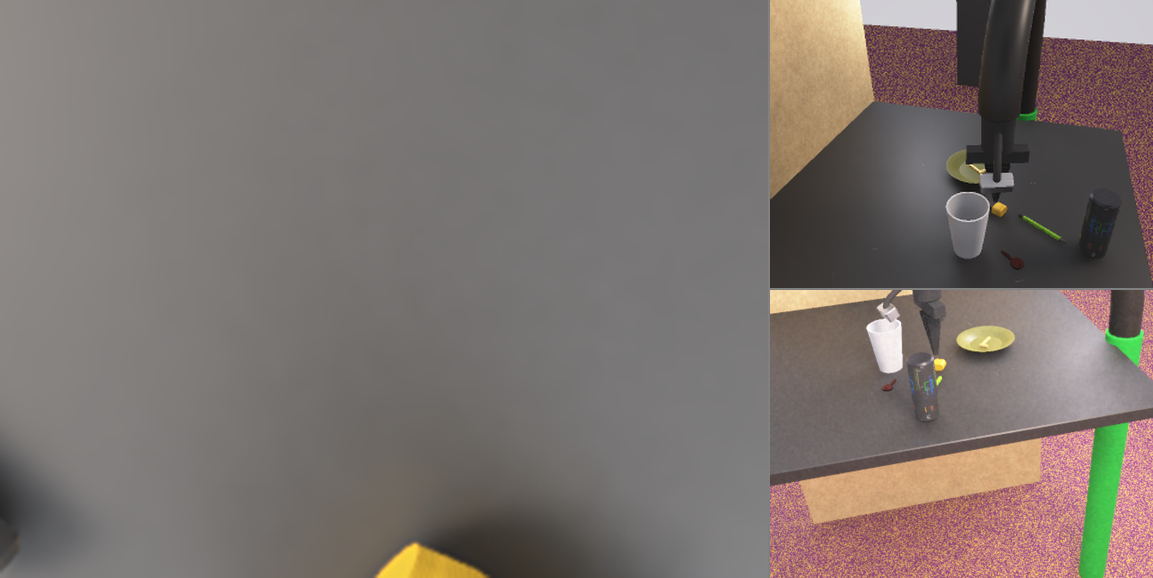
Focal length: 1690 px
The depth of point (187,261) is 0.16 m.
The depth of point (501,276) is 0.15 m.
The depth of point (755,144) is 0.15 m.
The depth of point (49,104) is 0.16 m.
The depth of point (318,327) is 0.16 m.
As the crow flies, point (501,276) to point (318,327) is 0.02 m.
